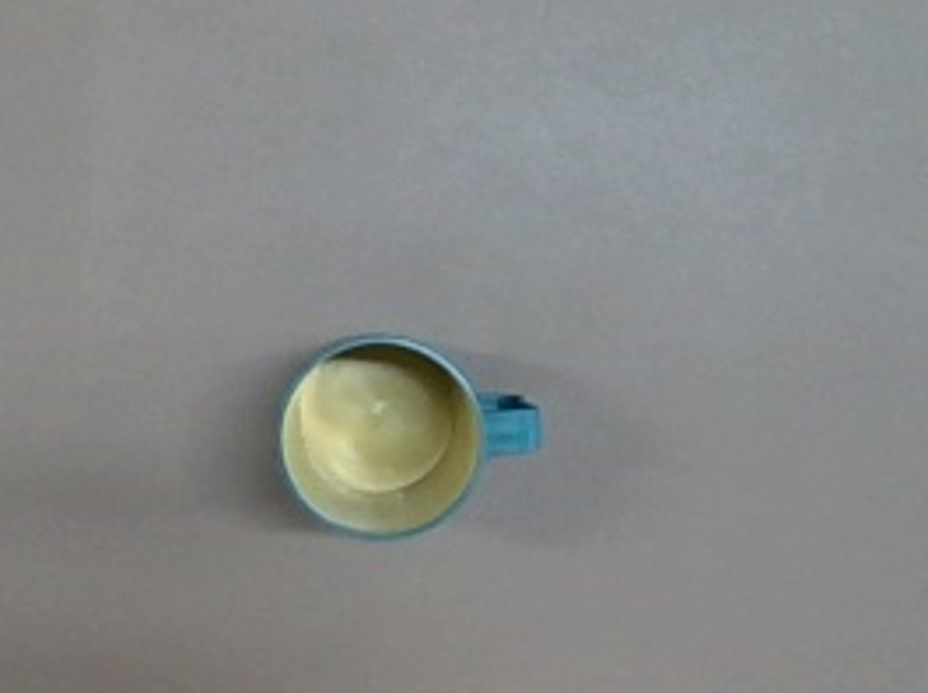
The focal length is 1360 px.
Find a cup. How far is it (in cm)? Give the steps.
Location: (393, 435)
Edge pixels: (292, 387), (469, 485)
Span in pixels = sqrt((469 - 292)**2 + (485 - 387)**2) = 202 px
Physical span ~ 9.4 cm
Depth = focal length * physical span / span in pixels = 1360 * 9.4 / 202 = 63.3 cm
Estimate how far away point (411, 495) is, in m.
0.622
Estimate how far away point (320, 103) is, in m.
0.603
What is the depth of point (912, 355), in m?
0.613
